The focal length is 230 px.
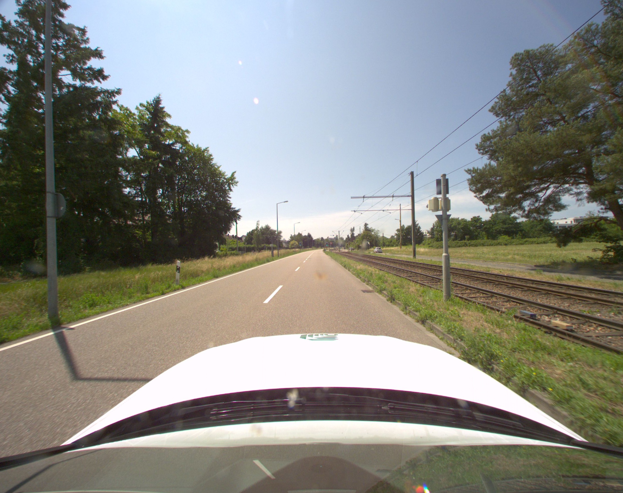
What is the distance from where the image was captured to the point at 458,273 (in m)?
13.7

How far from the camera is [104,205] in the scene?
2022cm

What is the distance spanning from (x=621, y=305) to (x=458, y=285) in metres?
4.49

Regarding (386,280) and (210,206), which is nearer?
(386,280)

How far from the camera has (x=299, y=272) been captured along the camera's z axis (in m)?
14.5

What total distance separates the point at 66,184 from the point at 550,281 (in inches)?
1115

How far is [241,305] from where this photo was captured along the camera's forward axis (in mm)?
6284

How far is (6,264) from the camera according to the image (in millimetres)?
22996

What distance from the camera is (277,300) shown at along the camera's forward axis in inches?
270

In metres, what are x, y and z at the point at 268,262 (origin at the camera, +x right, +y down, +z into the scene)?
(-5.26, 1.84, 25.83)

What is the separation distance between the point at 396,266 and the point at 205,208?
25.6 meters

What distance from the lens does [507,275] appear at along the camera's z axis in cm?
1217

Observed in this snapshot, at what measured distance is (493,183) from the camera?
16054mm

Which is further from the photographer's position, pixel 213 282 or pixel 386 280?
pixel 213 282

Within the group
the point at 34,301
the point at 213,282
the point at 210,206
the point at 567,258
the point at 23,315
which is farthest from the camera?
the point at 210,206

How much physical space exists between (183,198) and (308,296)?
121ft

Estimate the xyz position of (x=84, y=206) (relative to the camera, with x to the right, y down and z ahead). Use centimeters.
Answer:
(-1917, -312, 1927)

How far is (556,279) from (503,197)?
9.16m

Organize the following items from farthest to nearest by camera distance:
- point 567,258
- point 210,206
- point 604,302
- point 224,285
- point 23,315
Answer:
point 210,206 → point 567,258 → point 224,285 → point 604,302 → point 23,315

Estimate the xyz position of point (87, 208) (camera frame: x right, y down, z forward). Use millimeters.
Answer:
(-19228, -3065, 19637)

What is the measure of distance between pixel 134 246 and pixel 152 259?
2701 millimetres

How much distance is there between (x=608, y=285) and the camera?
28.6 ft

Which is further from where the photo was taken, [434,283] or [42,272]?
[42,272]
